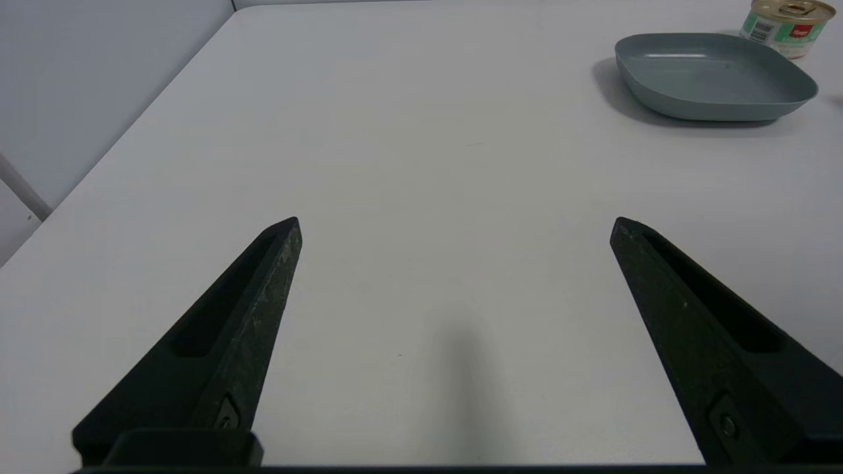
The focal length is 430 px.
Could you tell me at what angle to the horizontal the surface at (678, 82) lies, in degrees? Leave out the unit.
1

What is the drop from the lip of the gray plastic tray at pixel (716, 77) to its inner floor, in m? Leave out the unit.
0.02

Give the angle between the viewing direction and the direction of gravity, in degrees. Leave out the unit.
45

